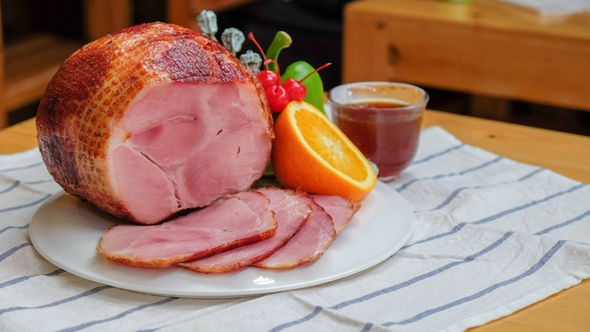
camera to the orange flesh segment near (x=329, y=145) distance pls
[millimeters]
792 mm
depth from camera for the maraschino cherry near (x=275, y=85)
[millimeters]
797 mm
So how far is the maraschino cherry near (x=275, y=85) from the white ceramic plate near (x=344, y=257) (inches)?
6.1 in
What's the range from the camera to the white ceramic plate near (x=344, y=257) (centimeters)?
70.4 cm
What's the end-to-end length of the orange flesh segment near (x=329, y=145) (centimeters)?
6.8 cm
